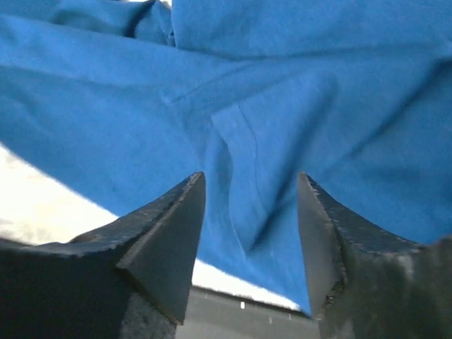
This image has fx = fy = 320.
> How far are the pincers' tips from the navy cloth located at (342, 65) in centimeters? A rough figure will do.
~11 centimeters
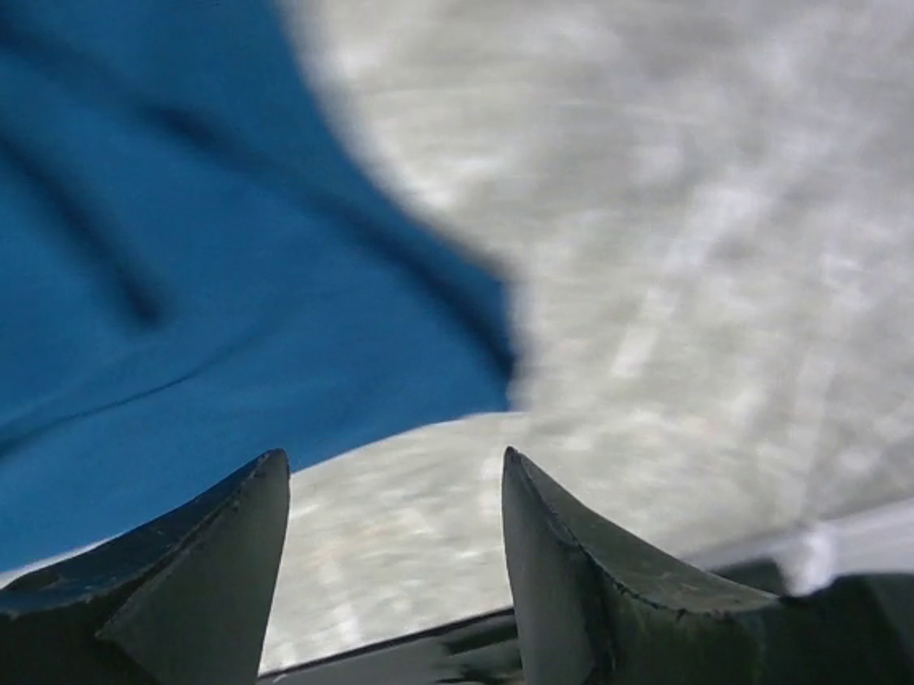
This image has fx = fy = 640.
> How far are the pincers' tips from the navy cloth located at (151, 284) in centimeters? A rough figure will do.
~13 centimeters
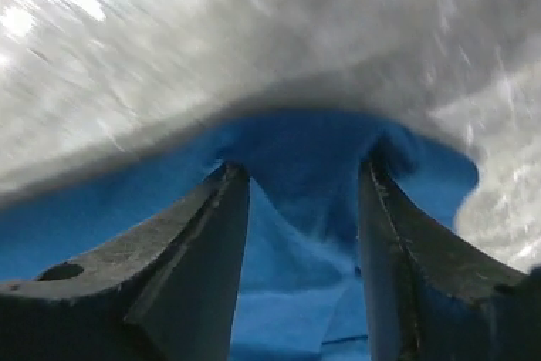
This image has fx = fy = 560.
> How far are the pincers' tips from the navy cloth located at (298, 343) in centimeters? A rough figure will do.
~13 centimeters
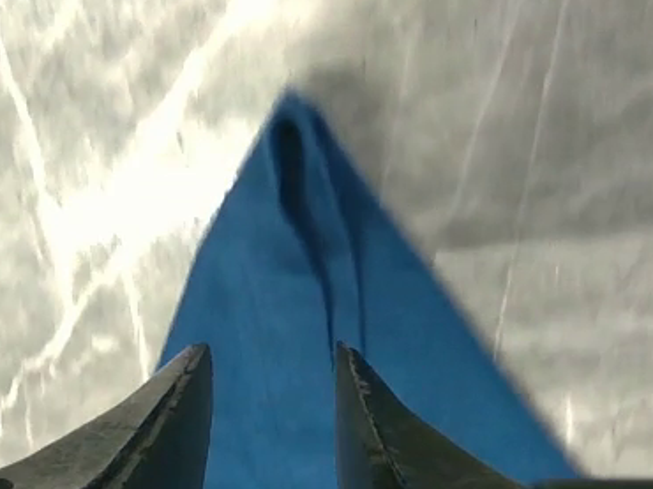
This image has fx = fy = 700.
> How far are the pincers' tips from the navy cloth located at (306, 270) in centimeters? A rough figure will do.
~3 centimeters
